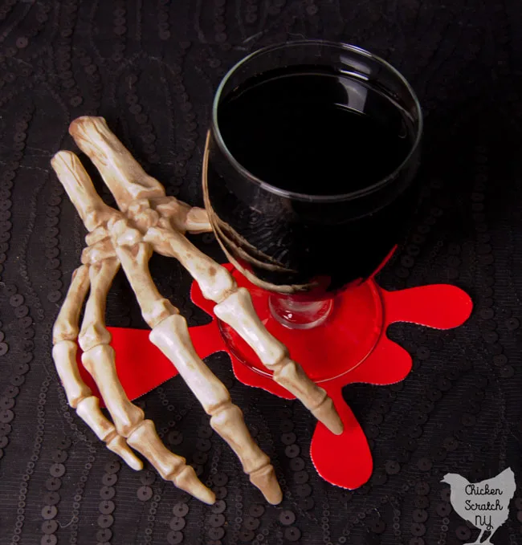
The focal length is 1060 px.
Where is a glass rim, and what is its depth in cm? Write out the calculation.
Location: (306, 195)
Edge pixels: (213, 116), (422, 134)
Size in pixels = sqrt((422 - 213)**2 + (134 - 116)**2) = 210 px
Real size ~ 7.4 cm
Distance = focal length * real size / size in pixels = 1060 * 7.4 / 210 = 37.4 cm
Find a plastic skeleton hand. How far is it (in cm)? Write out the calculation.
Location: (164, 319)
Edge pixels: (74, 120), (273, 502)
Size in pixels = sqrt((273 - 74)**2 + (502 - 120)**2) = 431 px
Real size ~ 17.6 cm
Distance = focal length * real size / size in pixels = 1060 * 17.6 / 431 = 43.3 cm
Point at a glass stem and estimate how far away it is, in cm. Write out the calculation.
Location: (299, 311)
Edge pixels: (270, 308), (329, 314)
Size in pixels = sqrt((329 - 270)**2 + (314 - 308)**2) = 59 px
Real size ~ 2.7 cm
Distance = focal length * real size / size in pixels = 1060 * 2.7 / 59 = 48.5 cm
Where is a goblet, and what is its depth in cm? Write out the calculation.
Location: (313, 194)
Edge pixels: (313, 40), (313, 380)
Size in pixels = 380 - 40 = 340 px
Real size ~ 12.8 cm
Distance = focal length * real size / size in pixels = 1060 * 12.8 / 340 = 39.9 cm
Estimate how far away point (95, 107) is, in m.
0.531
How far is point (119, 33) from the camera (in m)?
0.557
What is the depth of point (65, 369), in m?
0.438
